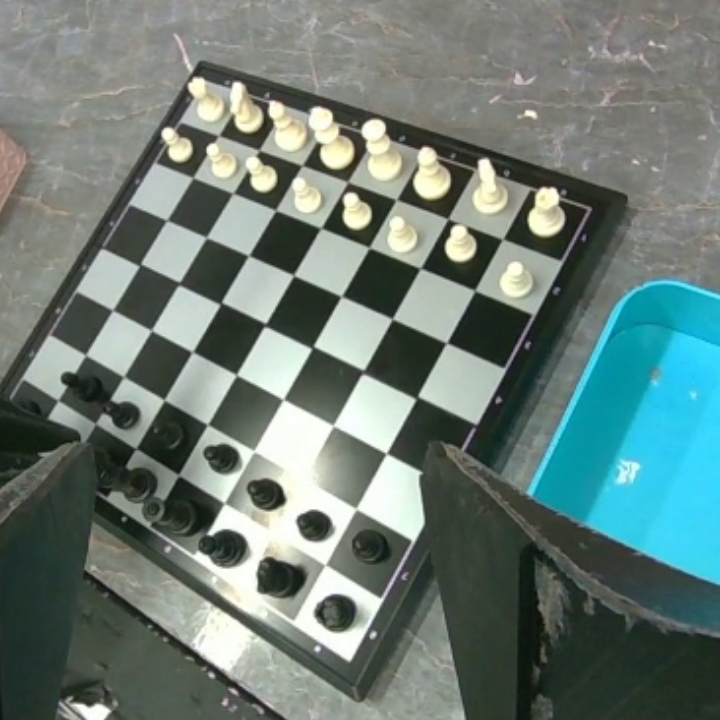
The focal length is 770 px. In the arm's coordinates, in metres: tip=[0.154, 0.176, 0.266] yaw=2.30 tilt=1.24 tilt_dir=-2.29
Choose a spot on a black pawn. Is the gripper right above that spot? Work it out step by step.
Black pawn: at (372, 549)
Spot straight below the gripper: (429, 567)
Gap right in the picture ≈ -0.024 m
Gap up in the picture ≈ 0.008 m
Picture right, in the arm's axes = (cos(yaw), sin(yaw)) = (cos(2.30), sin(2.30)) = (-0.666, 0.746)
Picture up, in the arm's axes = (-sin(yaw), cos(yaw)) = (-0.746, -0.666)
Move = gap right * picture right + gap up * picture up = -0.024 * (-0.666, 0.746) + 0.008 * (-0.746, -0.666) = (0.010, -0.023) m
New position = tip + move = (0.154, 0.176) + (0.010, -0.023) = (0.164, 0.153) m
Distance to move = sqrt(0.010^2 + (-0.023)^2) = 0.025 m
Lined up (within 0.02 m)? 0.025 >= 0.02, so no
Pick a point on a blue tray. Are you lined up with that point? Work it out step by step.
Blue tray: at (677, 455)
Spot straight below the gripper: (429, 567)
Gap right in the picture ≈ 0.119 m
Gap up in the picture ≈ 0.046 m
Picture right, in the arm's axes = (cos(yaw), sin(yaw)) = (cos(2.30), sin(2.30)) = (-0.666, 0.746)
Picture up, in the arm's axes = (-sin(yaw), cos(yaw)) = (-0.746, -0.666)
Move = gap right * picture right + gap up * picture up = 0.119 * (-0.666, 0.746) + 0.046 * (-0.746, -0.666) = (-0.114, 0.058) m
New position = tip + move = (0.154, 0.176) + (-0.114, 0.058) = (0.040, 0.234) m
Distance to move = sqrt((-0.114)^2 + 0.058^2) = 0.128 m
Lined up (within 0.02 m)? 0.128 >= 0.02, so no
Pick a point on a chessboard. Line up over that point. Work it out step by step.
Chessboard: at (262, 339)
Spot straight below the gripper: (429, 567)
Gap right in the picture ≈ -0.079 m
Gap up in the picture ≈ 0.124 m
Picture right, in the arm's axes = (cos(yaw), sin(yaw)) = (cos(2.30), sin(2.30)) = (-0.666, 0.746)
Picture up, in the arm's axes = (-sin(yaw), cos(yaw)) = (-0.746, -0.666)
Move = gap right * picture right + gap up * picture up = -0.079 * (-0.666, 0.746) + 0.124 * (-0.746, -0.666) = (-0.040, -0.142) m
New position = tip + move = (0.154, 0.176) + (-0.040, -0.142) = (0.114, 0.034) m
Distance to move = sqrt((-0.040)^2 + (-0.142)^2) = 0.148 m
Lined up already (within 0.02 m)? 0.148 >= 0.02, so no
